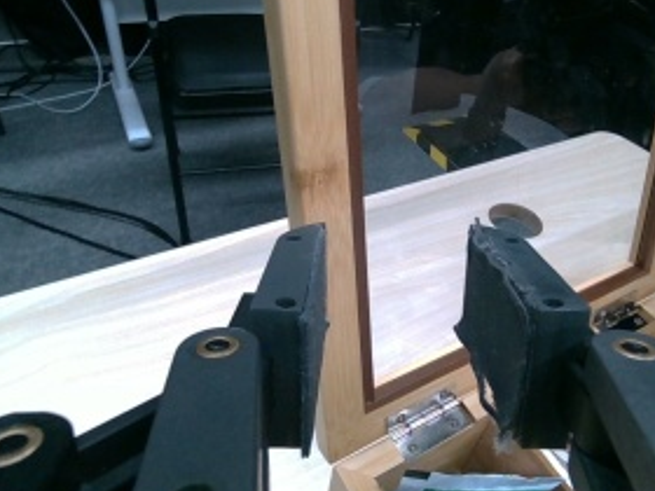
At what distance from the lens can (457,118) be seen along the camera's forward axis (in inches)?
7.22

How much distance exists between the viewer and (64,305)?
34.6cm

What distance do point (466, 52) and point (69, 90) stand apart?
1.942 metres

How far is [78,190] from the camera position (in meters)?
1.414

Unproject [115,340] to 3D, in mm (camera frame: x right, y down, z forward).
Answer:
(-134, 60, 329)

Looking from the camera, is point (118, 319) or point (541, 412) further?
point (118, 319)

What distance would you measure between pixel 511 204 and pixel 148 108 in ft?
5.682

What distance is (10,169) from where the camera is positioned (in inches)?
57.40

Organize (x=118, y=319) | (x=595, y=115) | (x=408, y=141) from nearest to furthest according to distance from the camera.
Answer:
1. (x=408, y=141)
2. (x=595, y=115)
3. (x=118, y=319)

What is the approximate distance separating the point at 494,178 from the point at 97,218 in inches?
51.74

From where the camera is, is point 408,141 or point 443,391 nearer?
point 408,141

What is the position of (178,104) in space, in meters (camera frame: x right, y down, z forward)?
(-0.309, -0.297, 1.078)

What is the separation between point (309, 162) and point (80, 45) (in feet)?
6.704

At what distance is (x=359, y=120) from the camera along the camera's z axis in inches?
6.31

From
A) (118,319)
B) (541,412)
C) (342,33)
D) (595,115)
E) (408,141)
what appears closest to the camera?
(541,412)

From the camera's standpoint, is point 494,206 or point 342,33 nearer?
point 342,33

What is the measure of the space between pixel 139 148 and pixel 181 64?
54.3cm

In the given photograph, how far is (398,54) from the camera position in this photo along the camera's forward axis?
0.528 ft

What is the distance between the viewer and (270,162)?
62.93 inches

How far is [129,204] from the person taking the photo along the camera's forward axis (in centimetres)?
139.0

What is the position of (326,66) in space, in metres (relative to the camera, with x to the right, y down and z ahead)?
(0.000, -0.052, 0.147)

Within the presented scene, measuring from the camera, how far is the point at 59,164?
4.894ft
